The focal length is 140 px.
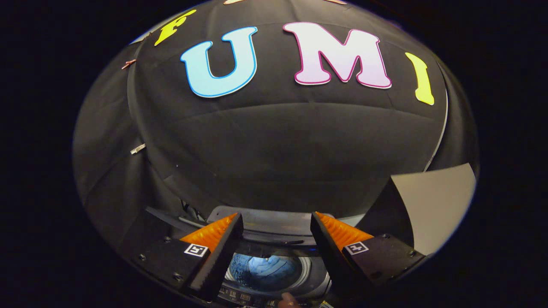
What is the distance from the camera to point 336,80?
0.339 metres

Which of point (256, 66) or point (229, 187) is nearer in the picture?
point (256, 66)

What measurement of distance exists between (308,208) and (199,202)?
71.8cm

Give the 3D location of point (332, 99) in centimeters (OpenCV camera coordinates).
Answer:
(17.4, -22.0, 38.0)

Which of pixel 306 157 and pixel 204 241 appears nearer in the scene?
pixel 204 241

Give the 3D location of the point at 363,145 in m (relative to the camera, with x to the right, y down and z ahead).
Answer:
(0.320, -0.061, 0.454)

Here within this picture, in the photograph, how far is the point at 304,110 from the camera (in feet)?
1.382

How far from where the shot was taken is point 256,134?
498 millimetres

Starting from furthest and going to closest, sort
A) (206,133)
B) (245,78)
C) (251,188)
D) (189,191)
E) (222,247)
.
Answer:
(189,191)
(251,188)
(206,133)
(245,78)
(222,247)

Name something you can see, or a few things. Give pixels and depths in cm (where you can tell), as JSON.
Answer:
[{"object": "washing machine", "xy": [274, 239]}, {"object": "black cloth wall", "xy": [274, 141], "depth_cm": 50.6}]

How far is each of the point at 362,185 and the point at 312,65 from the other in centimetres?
60.2

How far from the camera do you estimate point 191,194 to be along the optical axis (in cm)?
77.1

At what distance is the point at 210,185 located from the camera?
0.726 m

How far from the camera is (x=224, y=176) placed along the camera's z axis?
65.8 cm

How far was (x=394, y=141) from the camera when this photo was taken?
0.413 m

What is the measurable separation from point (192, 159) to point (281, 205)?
551mm

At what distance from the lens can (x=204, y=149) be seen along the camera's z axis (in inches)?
22.70

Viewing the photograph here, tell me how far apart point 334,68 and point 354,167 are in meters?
0.436
